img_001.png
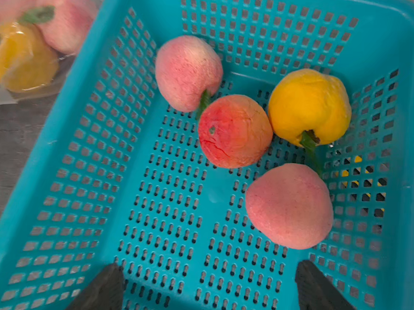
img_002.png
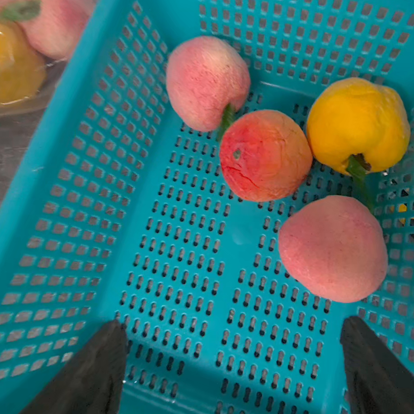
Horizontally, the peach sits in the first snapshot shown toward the right.
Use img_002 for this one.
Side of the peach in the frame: right.
